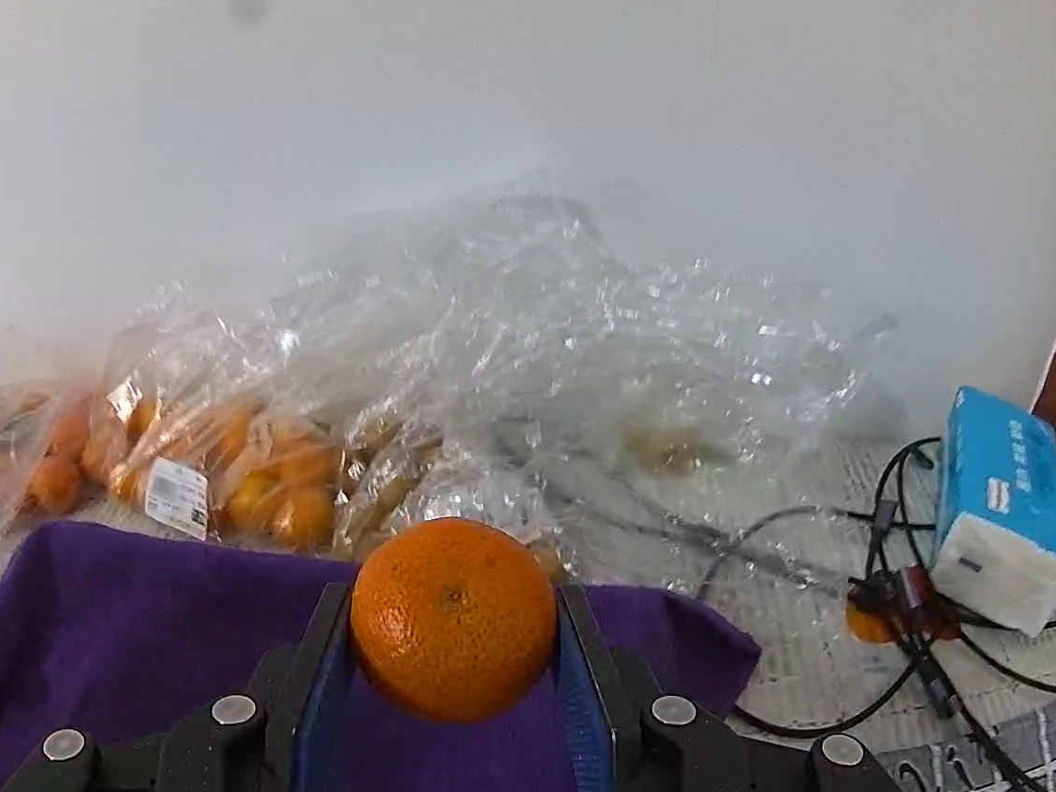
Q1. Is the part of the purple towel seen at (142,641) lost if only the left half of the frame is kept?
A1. No

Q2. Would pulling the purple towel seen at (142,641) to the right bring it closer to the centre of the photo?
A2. Yes

